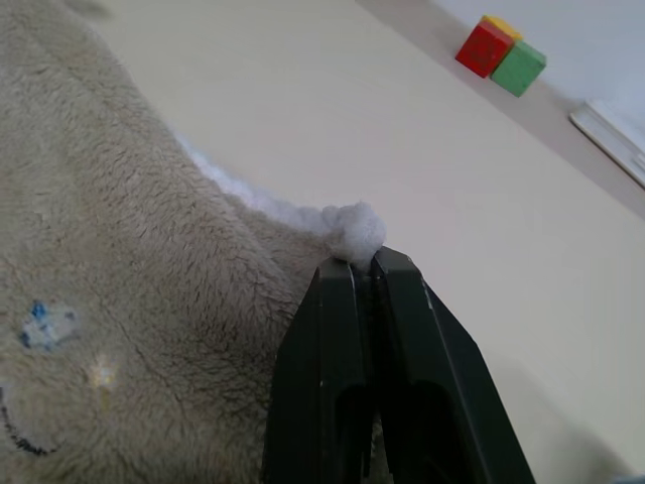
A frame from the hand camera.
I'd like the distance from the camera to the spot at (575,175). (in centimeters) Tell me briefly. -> The distance from the camera to the spot at (575,175) is 34.5 centimetres.
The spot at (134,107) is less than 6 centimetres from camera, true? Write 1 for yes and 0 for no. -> 0
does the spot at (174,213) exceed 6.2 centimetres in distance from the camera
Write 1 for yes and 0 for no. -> 1
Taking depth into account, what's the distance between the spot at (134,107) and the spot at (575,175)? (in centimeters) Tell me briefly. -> As the crow flies, the spot at (134,107) to the spot at (575,175) is 36.4 centimetres.
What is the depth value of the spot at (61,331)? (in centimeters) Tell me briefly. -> In camera coordinates, the spot at (61,331) has a depth of 8.3 centimetres.
